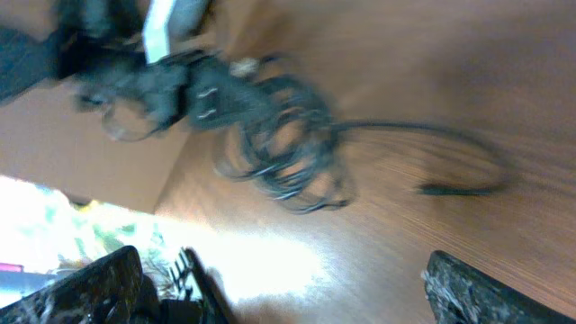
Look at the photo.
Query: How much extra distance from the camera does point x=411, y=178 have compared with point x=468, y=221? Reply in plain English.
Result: The distance from the camera to point x=411, y=178 minus the distance to point x=468, y=221 comes out to 0.055 metres.
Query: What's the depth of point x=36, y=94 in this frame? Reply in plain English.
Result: Looking through the camera, point x=36, y=94 is about 0.713 metres away.
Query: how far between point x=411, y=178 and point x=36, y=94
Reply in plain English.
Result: The distance from point x=411, y=178 to point x=36, y=94 is 0.869 metres.
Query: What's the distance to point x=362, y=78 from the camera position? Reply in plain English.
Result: The camera's distance to point x=362, y=78 comes out to 0.429 metres.
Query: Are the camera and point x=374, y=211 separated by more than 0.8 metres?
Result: No
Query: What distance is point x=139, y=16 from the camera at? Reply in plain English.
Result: The distance from the camera to point x=139, y=16 is 0.283 metres.
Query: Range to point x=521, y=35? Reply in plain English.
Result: The camera's distance to point x=521, y=35 comes out to 0.282 metres.
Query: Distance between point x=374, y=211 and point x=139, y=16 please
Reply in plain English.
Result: The distance of point x=374, y=211 from point x=139, y=16 is about 0.317 metres.
